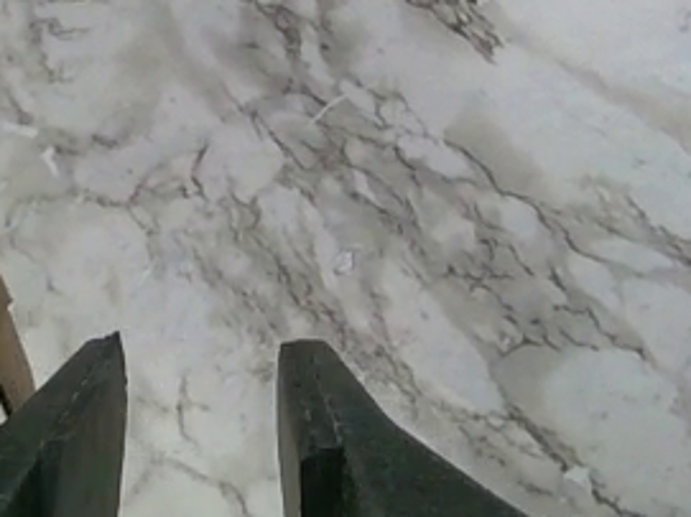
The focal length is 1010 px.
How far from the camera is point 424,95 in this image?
0.449 m

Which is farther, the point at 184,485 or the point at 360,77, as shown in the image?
the point at 360,77

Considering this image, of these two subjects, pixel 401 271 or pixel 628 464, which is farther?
pixel 401 271

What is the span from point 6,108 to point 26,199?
61mm

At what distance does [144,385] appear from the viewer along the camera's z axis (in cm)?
40.1

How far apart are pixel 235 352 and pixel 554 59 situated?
189mm

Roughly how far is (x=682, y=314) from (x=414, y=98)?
0.147m

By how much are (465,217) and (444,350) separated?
59 mm

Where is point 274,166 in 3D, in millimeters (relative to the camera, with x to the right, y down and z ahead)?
(-32, -41, 443)

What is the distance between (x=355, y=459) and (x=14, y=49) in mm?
466

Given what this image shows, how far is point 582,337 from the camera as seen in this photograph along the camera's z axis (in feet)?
1.257

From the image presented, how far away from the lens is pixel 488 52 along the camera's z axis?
45.5 centimetres

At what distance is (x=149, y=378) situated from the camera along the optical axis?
0.403 m

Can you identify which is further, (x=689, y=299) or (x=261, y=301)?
(x=261, y=301)

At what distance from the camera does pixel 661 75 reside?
433 millimetres

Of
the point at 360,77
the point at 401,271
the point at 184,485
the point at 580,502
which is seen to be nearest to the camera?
the point at 580,502

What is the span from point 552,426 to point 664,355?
4.8cm

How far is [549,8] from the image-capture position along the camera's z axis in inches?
18.15

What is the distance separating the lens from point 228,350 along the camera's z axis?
40.3 cm

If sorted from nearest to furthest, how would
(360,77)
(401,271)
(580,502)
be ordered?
1. (580,502)
2. (401,271)
3. (360,77)

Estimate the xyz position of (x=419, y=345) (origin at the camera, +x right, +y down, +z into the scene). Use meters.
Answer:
(0.028, 0.033, 0.391)

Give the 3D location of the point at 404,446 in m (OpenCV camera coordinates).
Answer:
(0.006, 0.019, 0.102)

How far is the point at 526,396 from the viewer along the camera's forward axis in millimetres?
375
